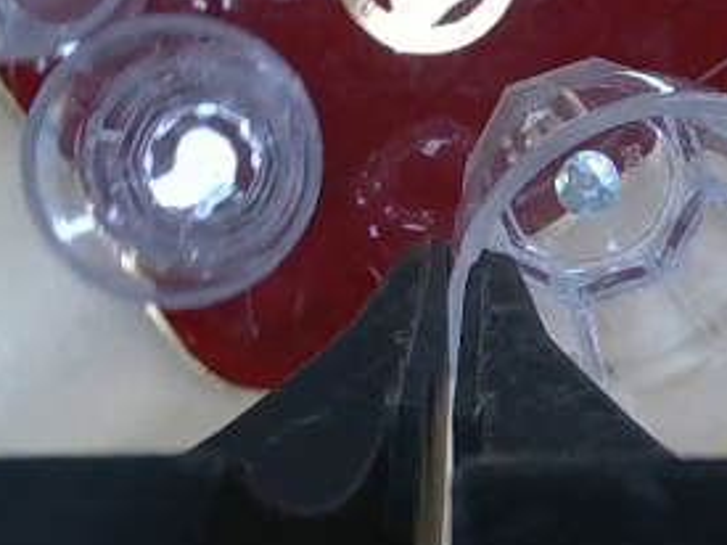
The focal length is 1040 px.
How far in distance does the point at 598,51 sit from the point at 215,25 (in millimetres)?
114

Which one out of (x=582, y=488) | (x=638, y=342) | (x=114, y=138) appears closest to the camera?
(x=582, y=488)

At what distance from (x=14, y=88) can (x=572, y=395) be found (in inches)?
9.42

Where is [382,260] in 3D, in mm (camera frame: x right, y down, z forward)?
(6, -4, 307)

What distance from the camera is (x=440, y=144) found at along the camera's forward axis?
0.305m

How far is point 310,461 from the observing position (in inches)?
3.07

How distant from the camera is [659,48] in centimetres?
30.6

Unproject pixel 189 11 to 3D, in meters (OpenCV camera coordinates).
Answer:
(-0.049, -0.074, 0.296)

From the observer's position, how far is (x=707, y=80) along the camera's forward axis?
1.012 ft

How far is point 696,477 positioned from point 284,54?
0.909ft

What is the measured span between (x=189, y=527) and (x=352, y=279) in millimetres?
269

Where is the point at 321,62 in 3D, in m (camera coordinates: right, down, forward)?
(-0.012, -0.061, 0.300)

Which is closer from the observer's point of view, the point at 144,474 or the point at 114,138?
the point at 144,474

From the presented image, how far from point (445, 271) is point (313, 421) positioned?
0.159 feet

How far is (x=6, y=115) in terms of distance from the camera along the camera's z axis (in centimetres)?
29.9

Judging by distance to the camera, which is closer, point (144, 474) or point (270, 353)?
point (144, 474)

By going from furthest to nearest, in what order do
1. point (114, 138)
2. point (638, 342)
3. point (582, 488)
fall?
1. point (114, 138)
2. point (638, 342)
3. point (582, 488)

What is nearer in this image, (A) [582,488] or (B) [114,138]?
(A) [582,488]

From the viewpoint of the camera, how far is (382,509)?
0.199 feet

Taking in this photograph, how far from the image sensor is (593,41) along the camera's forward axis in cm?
30.5

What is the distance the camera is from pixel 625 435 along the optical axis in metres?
0.080

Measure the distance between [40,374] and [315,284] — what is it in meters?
0.079

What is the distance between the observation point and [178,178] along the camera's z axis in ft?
0.948
